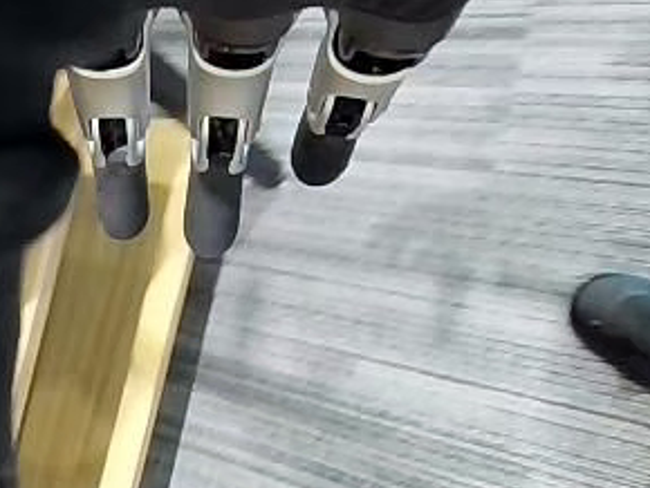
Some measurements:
Can you tell how far the point at (379,186) is from the camera? No need to be exact.
651 mm
Identify whichever of the point at (382,99) and the point at (527,32) lies farther from the camera.
The point at (527,32)
Based on this photo, what's the distance between the point at (527,32) and the point at (209,191)? No need to be exact.
539 mm
Let me know how far beyond the point at (119,153) the point at (305,404) sits along the viewing direction. No need to be exact.
496 mm
What's the z-distance of the point at (209,191) from the camera? No need to be exact.
164 mm
What's the distance from my viewpoint to the point at (155,363)? No need to be exact.
573 mm
If I drew a straight line from the point at (305,404) to the point at (379,186), how long would it be? No need to be exact.
212 mm
In the actual world, the point at (155,363) is how far from the point at (382,99)? No need to be exact.
470 mm
